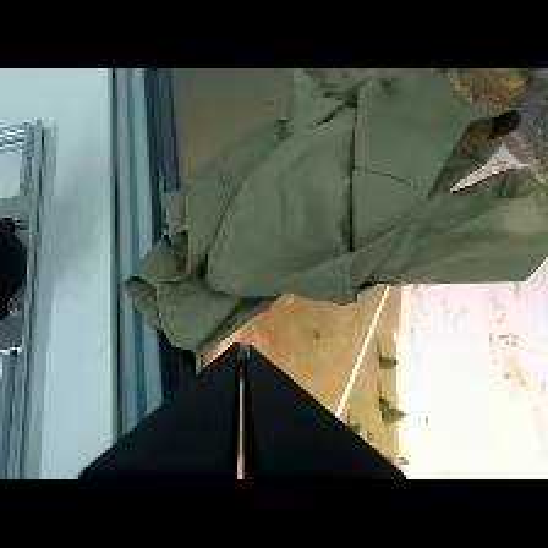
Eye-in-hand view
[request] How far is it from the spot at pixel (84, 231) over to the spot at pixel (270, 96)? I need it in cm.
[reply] roughly 25.5 centimetres
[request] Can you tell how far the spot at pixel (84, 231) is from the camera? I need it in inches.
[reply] roughly 23.1 inches
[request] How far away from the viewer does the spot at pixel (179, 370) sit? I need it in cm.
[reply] roughly 48.8 centimetres
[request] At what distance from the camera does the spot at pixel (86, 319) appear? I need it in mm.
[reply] roughly 533 millimetres
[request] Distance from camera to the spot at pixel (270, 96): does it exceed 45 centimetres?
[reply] yes
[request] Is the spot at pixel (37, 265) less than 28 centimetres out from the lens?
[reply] no
